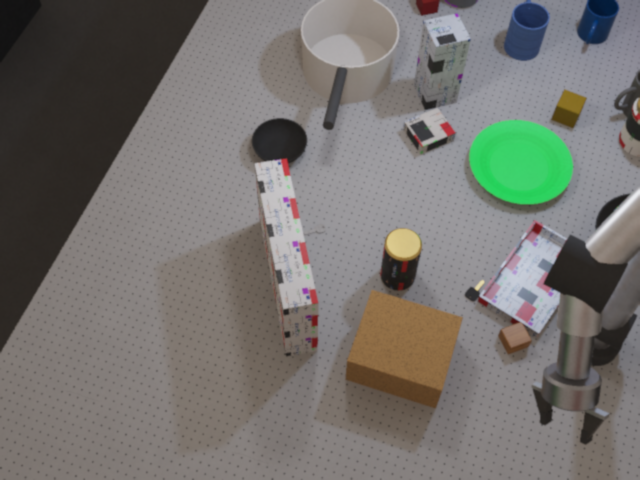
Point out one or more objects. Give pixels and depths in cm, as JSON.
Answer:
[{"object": "plate", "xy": [521, 162], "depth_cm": 179.2}, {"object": "tray", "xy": [525, 280], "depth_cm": 165.7}]

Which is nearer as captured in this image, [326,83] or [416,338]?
[416,338]

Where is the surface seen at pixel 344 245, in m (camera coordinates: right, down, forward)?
(0.047, 0.010, 1.695)

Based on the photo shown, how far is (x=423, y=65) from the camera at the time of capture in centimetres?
179.7

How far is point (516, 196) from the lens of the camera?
5.706 feet

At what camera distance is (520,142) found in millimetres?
1816

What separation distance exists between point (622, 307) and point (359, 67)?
0.699m

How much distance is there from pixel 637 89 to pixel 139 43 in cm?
161.0

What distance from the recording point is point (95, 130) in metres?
2.636

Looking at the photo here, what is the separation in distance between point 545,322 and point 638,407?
21.1cm

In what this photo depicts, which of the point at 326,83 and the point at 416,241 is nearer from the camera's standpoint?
the point at 416,241

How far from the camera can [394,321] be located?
1.522 metres

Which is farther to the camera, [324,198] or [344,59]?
[344,59]

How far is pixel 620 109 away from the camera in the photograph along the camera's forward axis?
183.5 cm

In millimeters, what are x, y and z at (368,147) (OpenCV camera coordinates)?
(98, -188, 1812)

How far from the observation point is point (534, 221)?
169.9 centimetres

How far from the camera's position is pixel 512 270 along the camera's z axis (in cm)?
166.7

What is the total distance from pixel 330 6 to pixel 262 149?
13.77 inches
